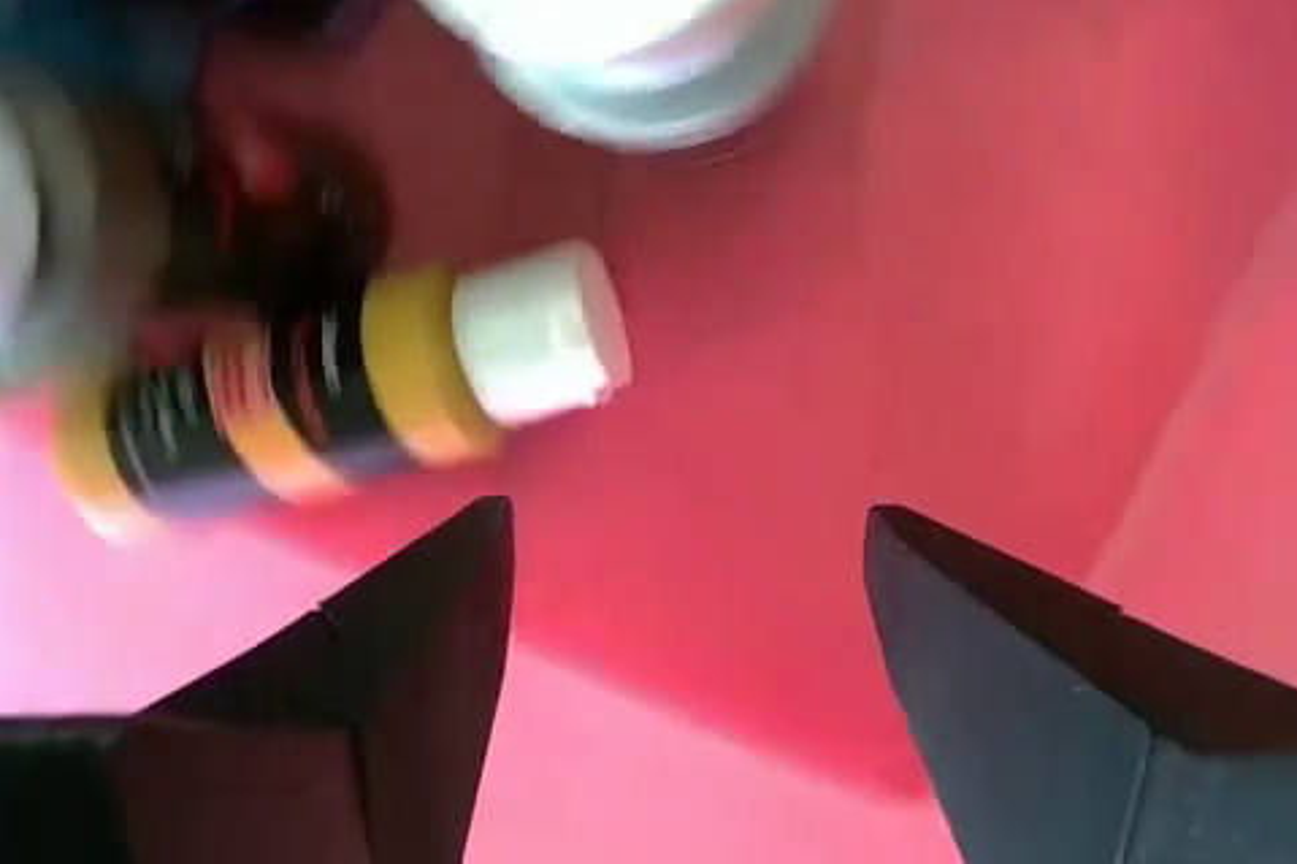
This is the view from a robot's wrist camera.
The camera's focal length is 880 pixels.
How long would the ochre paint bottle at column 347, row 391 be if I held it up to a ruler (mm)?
From one end to the other, the ochre paint bottle at column 347, row 391 is roughly 99 millimetres.
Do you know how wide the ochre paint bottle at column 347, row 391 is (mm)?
To fit around the ochre paint bottle at column 347, row 391, the fingers should spread 28 millimetres.
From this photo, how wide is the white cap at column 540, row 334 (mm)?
The physical width of the white cap at column 540, row 334 comes out to 26 millimetres.
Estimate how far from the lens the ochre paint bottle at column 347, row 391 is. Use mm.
Relative to the camera, the ochre paint bottle at column 347, row 391 sits at a depth of 136 millimetres.
